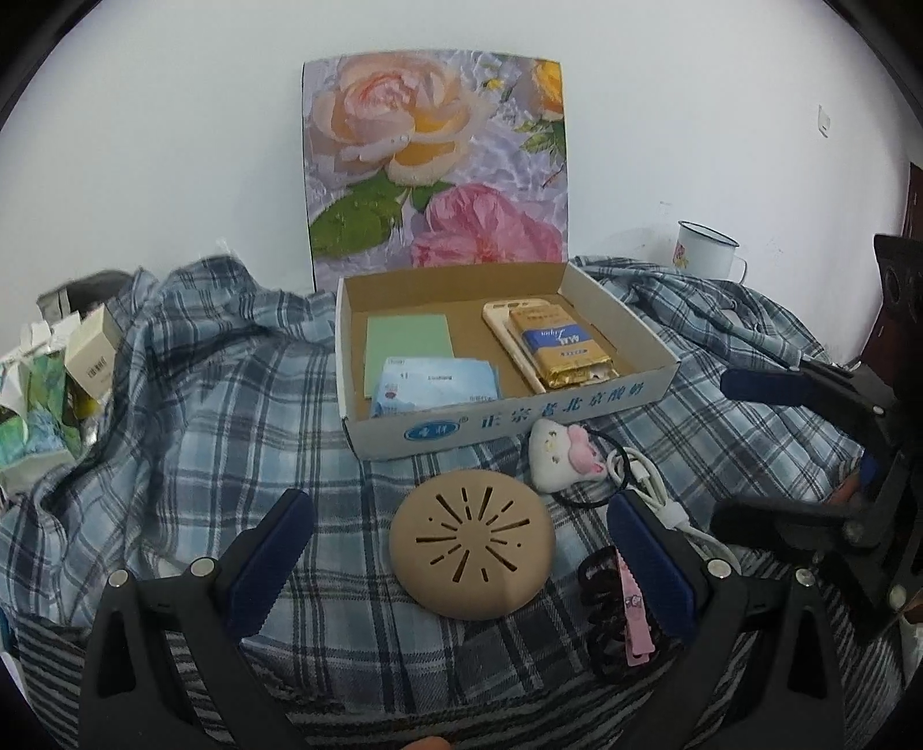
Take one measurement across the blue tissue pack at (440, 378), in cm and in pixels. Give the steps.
Real size ≈ 7.5 cm
Opposite edges: (377, 387), (495, 372)
Apparent size = √((495 - 377)² + (387 - 372)²) = 119 px
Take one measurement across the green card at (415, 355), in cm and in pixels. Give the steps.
Real size ≈ 6.8 cm
Opposite edges: (365, 357), (453, 354)
Apparent size = √((453 - 365)² + (357 - 354)²) = 88 px
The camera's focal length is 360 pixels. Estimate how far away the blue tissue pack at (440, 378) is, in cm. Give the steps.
Depth = focal length · real size / apparent size = 360 · 7.5 / 119 = 22.7 cm
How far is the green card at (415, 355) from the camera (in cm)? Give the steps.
Depth = focal length · real size / apparent size = 360 · 6.8 / 88 = 27.8 cm
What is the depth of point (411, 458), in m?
0.210
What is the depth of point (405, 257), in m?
0.358
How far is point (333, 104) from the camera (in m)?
0.264
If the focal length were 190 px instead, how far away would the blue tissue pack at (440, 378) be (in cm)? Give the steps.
Depth = focal length · real size / apparent size = 190 · 7.5 / 119 = 12.0 cm
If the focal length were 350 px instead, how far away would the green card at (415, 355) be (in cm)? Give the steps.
Depth = focal length · real size / apparent size = 350 · 6.8 / 88 = 27.0 cm
